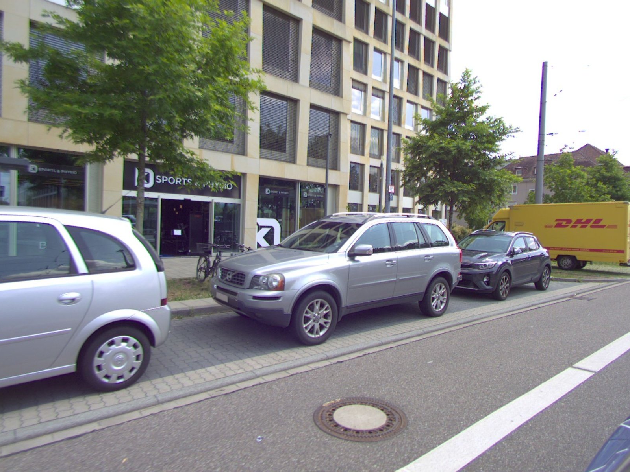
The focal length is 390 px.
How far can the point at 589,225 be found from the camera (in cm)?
1590

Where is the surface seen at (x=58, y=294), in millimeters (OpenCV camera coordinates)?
(-2138, 474, 3290)

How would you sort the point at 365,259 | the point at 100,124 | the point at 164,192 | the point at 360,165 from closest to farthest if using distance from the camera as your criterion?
the point at 365,259 → the point at 100,124 → the point at 164,192 → the point at 360,165

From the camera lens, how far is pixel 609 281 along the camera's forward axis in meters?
12.4

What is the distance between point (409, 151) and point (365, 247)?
1190cm

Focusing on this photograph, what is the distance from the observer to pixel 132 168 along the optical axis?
14.3m

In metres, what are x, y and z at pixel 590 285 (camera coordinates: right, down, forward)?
(8.16, 1.41, 11.52)

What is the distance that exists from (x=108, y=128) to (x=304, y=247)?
479 cm

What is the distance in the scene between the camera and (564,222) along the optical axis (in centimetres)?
1658

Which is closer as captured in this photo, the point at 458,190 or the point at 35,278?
the point at 35,278

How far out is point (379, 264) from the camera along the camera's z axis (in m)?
5.80

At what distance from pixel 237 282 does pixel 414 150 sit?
43.5 ft

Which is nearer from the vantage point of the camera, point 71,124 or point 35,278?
point 35,278

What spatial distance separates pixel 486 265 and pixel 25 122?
45.0 feet

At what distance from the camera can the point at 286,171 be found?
1827 cm

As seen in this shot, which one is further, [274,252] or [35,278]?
[274,252]

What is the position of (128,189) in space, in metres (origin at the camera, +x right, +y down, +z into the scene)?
(-6.77, -1.62, 14.28)

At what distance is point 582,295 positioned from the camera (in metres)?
9.87

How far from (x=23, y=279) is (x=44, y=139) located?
37.6 feet

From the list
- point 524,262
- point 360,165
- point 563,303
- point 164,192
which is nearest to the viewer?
point 563,303

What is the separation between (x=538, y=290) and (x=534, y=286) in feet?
1.97

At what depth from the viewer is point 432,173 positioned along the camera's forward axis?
1779cm

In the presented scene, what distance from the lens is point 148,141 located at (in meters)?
8.44
